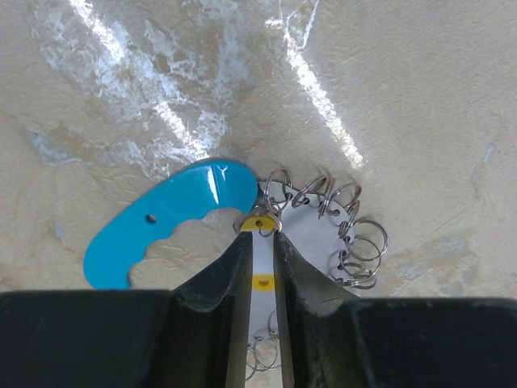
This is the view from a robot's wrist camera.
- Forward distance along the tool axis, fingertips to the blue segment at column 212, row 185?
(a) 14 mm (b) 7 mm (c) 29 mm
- c
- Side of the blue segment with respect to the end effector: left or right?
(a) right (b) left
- b
